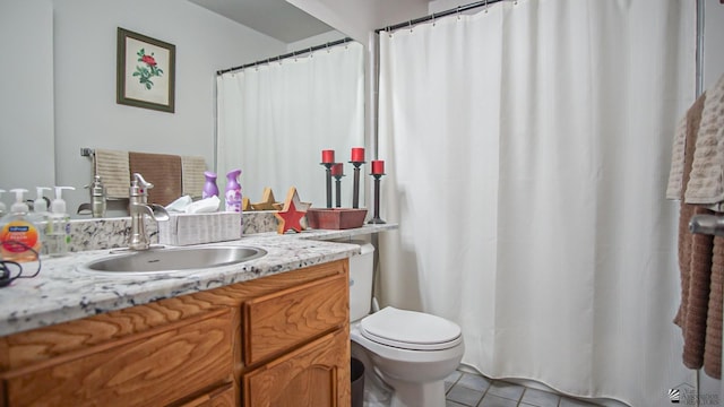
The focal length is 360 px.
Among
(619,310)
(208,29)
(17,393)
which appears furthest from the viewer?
(619,310)

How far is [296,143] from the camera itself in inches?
74.7

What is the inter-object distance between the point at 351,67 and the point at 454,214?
102 cm

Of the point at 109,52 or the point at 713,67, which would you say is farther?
the point at 713,67

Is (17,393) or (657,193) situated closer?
(17,393)

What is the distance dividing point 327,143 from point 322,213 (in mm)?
497

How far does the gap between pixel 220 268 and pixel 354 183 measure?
125cm

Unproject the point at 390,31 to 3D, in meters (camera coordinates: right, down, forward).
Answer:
(0.17, -1.04, 2.20)

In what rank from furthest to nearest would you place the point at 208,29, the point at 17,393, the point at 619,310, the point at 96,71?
the point at 619,310
the point at 208,29
the point at 96,71
the point at 17,393

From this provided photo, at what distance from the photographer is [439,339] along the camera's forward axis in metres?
1.40

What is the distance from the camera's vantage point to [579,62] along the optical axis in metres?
1.70

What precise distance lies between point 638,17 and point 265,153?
1751 mm

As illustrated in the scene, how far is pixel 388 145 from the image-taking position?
2.17 meters

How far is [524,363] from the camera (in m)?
1.86

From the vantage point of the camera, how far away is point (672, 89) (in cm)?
153

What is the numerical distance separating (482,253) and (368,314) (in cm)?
68

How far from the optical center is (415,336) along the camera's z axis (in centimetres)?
144

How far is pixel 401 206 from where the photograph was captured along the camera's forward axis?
7.11ft

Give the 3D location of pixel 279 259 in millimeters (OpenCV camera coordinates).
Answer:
(-214, 146, 952)

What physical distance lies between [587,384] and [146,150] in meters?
2.11

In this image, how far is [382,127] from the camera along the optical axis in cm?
218

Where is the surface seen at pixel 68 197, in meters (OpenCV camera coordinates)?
(-0.87, -0.02, 1.08)

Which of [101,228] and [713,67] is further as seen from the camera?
[713,67]
